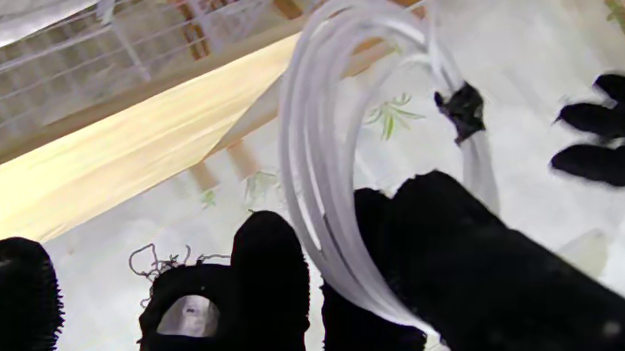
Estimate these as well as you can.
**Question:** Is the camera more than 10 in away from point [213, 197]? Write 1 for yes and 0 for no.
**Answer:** 1

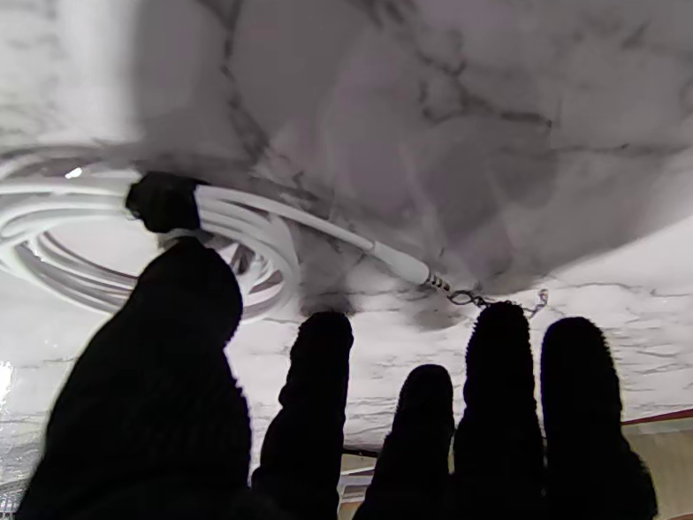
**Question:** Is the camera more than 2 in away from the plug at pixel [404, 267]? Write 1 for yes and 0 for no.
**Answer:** 1

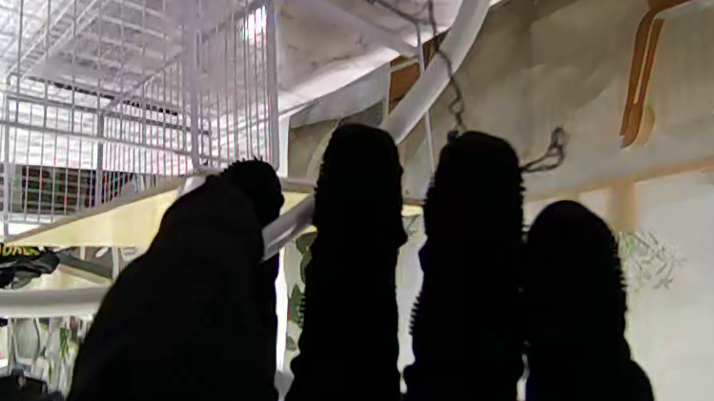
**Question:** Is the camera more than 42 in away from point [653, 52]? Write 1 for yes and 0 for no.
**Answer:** 0

